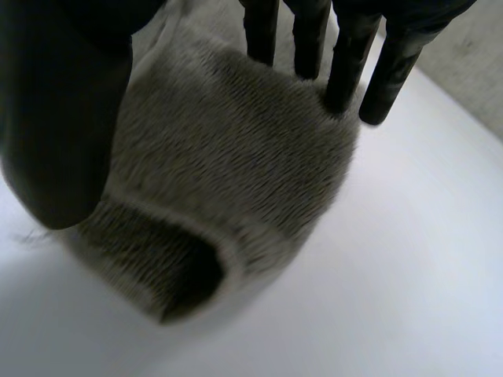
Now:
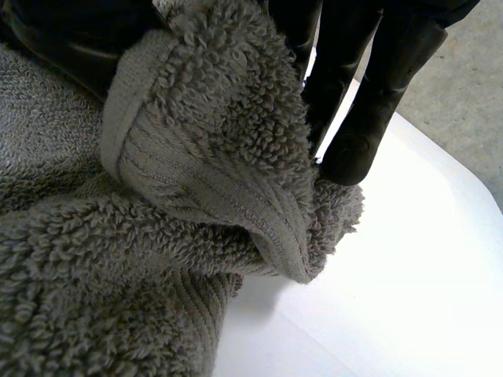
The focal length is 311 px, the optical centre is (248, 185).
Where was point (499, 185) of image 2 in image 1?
out of view
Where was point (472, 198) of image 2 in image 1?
out of view
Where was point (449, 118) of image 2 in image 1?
out of view
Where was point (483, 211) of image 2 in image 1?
out of view
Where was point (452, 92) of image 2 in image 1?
out of view
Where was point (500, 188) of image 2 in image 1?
out of view
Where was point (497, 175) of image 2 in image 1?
out of view
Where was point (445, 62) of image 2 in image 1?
out of view
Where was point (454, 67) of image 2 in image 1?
out of view
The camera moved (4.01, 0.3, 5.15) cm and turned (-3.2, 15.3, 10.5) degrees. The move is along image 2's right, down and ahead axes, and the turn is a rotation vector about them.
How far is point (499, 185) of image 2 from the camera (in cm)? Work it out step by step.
In image 1: out of view, so can't triangulate
Depth ≈ 56.4 cm
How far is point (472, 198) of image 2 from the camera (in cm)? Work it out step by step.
In image 1: out of view, so can't triangulate
Depth ≈ 46.3 cm
